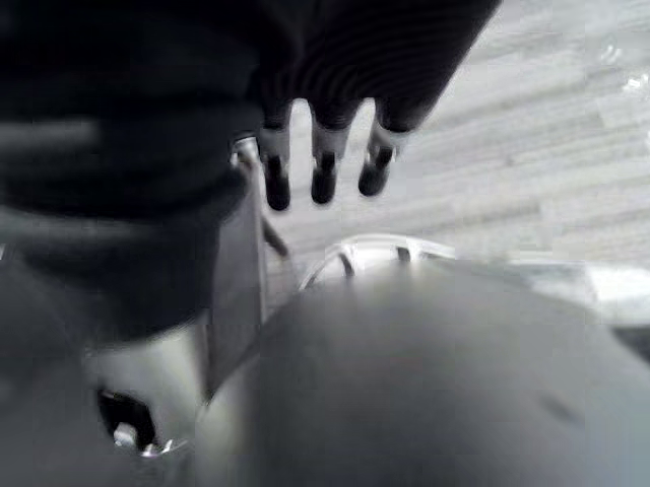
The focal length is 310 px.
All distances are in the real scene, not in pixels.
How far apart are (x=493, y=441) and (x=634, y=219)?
67.8cm

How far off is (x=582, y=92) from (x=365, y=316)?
31.76 inches

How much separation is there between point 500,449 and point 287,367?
7.0 centimetres

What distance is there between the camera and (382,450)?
89 millimetres

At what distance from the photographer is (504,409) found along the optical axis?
9.6cm

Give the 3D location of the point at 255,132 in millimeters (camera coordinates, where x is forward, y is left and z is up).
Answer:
(63, 12, 25)

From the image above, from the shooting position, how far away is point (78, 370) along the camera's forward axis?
0.534 feet

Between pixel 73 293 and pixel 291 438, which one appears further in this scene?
pixel 291 438

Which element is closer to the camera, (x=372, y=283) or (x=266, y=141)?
(x=266, y=141)

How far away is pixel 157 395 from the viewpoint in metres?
0.08

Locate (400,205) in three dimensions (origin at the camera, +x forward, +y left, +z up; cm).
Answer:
(65.8, -18.4, 10.3)

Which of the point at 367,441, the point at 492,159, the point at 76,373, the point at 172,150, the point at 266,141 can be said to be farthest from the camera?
the point at 492,159

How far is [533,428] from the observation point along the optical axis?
0.09 metres

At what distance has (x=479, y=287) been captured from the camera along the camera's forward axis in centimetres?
16.8

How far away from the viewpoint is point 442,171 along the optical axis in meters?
0.66

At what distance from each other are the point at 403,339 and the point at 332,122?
93 mm

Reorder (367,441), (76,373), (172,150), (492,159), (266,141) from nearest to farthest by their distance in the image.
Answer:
(172,150), (367,441), (266,141), (76,373), (492,159)

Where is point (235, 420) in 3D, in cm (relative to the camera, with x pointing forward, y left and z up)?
(10.5, 2.8, -5.8)

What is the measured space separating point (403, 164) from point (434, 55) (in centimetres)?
65.1

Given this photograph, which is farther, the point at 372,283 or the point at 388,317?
the point at 372,283

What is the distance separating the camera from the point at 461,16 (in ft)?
0.22

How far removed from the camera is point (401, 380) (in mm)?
108

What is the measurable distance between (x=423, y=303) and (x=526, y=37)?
88.3cm
